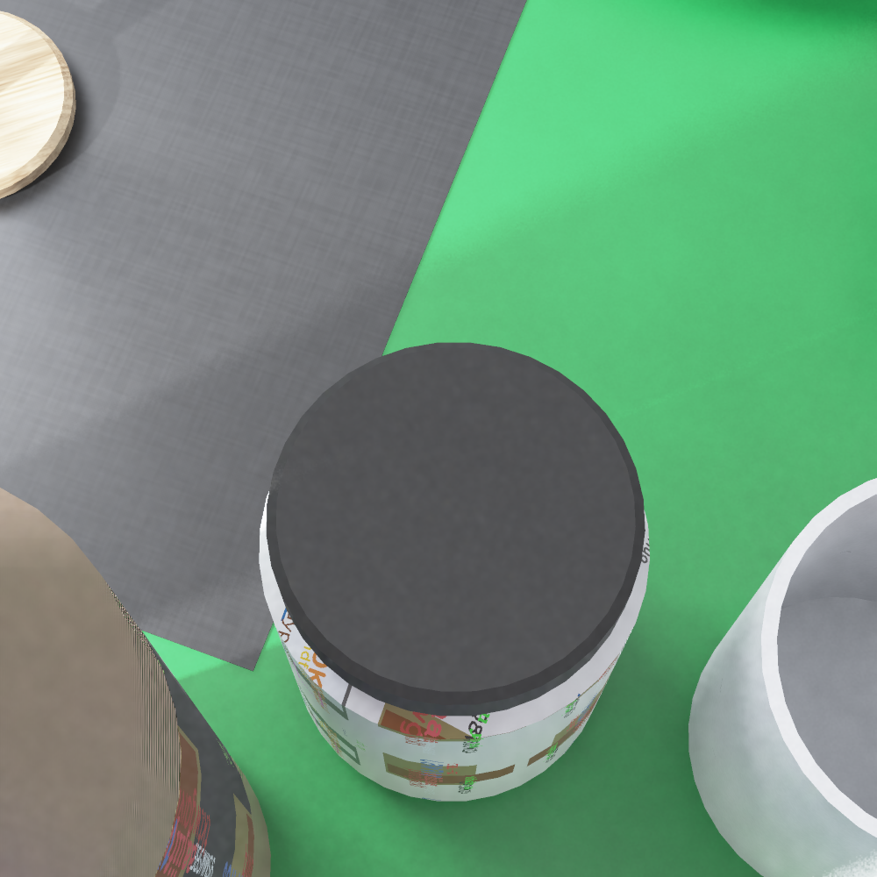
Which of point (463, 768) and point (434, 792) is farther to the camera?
point (434, 792)

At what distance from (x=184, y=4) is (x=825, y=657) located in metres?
0.252

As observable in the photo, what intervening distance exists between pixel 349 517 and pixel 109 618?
8.9cm

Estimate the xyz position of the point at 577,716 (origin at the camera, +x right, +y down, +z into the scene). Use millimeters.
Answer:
(29, 58, 348)

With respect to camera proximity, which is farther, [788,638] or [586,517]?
[788,638]

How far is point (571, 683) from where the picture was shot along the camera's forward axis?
0.315 m

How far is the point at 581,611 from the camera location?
0.988ft

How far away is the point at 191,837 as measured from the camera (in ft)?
0.889

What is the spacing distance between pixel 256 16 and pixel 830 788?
0.277 m

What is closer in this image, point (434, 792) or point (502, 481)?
point (502, 481)

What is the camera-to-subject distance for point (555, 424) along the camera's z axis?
0.313 meters

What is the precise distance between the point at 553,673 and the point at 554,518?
2.8 centimetres

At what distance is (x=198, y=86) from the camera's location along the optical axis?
0.467 m

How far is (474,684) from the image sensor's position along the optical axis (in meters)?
0.297

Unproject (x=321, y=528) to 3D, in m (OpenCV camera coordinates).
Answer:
(-0.021, 0.016, 0.306)

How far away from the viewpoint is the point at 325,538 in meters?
0.306

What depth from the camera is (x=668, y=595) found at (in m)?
0.419
